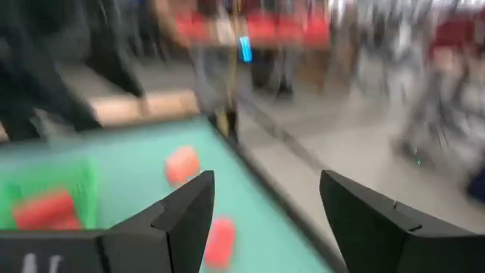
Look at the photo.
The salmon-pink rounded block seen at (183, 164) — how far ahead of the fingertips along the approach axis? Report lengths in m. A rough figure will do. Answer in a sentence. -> Only counting the approach direction, the salmon-pink rounded block seen at (183, 164) is forward of the fingertip plane by 0.30 meters.
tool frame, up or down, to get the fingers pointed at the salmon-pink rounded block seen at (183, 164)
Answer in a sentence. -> In gripper coordinates, pointing straight at the salmon-pink rounded block seen at (183, 164) requires the gripper to move down.
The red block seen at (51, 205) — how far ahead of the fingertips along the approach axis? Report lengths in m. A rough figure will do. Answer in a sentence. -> Only counting the approach direction, the red block seen at (51, 205) is forward of the fingertip plane by 0.17 meters.
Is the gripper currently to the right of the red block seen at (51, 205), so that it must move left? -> yes
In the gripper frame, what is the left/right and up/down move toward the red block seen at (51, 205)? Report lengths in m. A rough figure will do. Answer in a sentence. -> The in-plane displacement from the gripper axis to the red block seen at (51, 205) amounts to 0.26 meters left and 0.14 meters down.
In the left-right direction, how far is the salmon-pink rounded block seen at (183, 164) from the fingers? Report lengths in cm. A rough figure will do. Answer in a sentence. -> The left-right offset of the salmon-pink rounded block seen at (183, 164) with respect to the end effector is 12 centimeters left.
